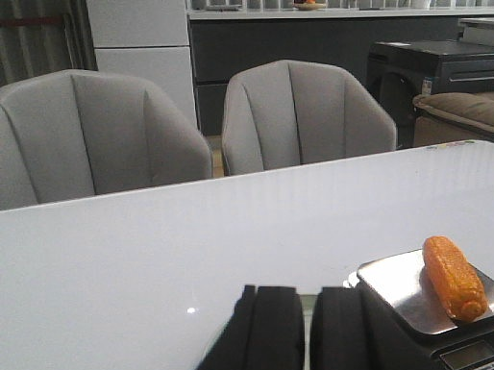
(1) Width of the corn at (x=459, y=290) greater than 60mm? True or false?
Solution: false
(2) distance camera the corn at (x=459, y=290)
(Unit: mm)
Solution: 459mm
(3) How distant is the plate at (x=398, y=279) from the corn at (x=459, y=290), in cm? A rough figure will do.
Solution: 9cm
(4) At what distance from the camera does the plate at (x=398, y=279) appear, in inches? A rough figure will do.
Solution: 21in
